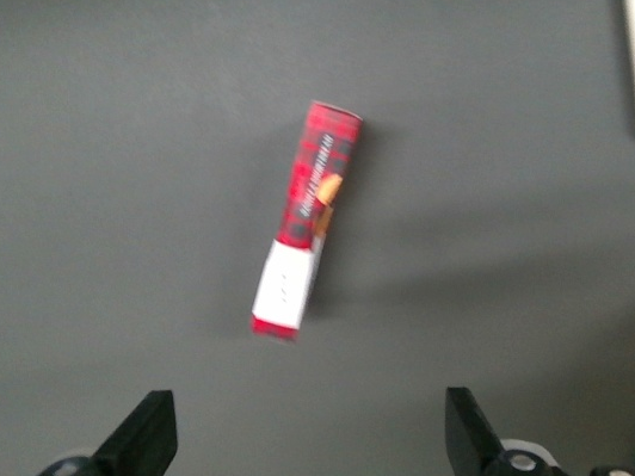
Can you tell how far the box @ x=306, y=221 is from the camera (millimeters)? 388 mm
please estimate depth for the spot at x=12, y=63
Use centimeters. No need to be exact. 48 cm
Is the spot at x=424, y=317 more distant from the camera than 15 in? yes
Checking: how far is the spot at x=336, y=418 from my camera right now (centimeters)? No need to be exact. 54 cm
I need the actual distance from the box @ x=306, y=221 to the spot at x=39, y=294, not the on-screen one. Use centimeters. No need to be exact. 34 cm
